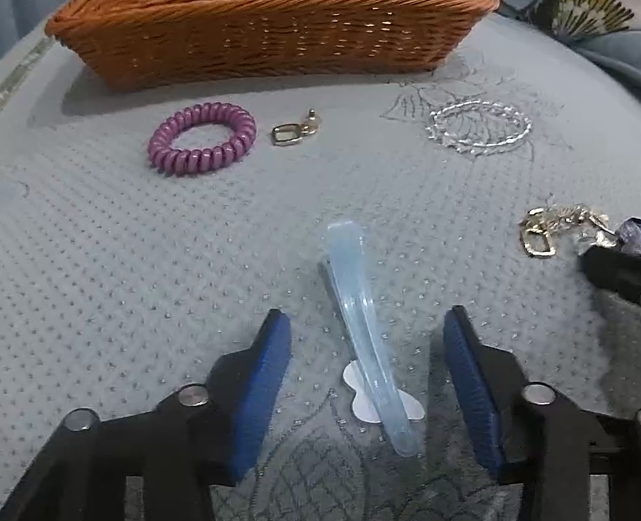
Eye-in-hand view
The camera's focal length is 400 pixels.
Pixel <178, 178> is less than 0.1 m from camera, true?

no

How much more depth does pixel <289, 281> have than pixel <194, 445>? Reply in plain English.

Depth difference is 0.072 m.

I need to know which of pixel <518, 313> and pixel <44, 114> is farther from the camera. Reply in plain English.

Pixel <44, 114> is further away.

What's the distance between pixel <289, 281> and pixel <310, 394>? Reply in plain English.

roughly 0.042 m

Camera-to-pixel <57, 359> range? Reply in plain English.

0.118 m or so.

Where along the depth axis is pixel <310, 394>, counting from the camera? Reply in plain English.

It's about 0.117 m away.

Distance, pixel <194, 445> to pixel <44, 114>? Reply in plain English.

About 0.264 m.

